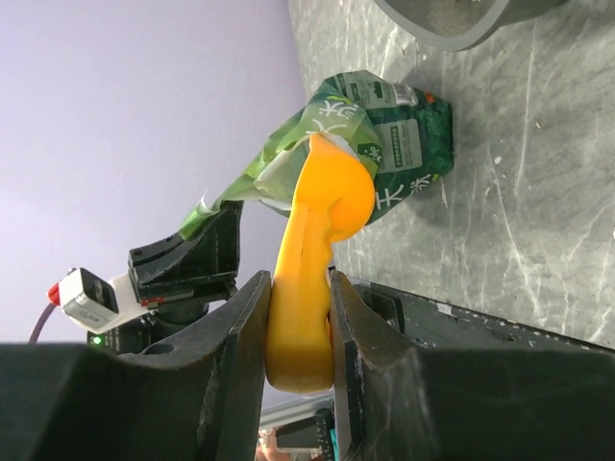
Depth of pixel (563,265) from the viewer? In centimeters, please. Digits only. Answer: 25.6
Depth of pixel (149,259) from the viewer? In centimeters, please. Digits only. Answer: 37.2
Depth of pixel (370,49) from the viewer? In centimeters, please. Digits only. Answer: 48.8
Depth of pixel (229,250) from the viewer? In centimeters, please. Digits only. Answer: 39.7
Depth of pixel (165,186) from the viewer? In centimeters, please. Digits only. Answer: 85.1
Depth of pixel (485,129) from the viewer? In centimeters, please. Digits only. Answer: 30.8
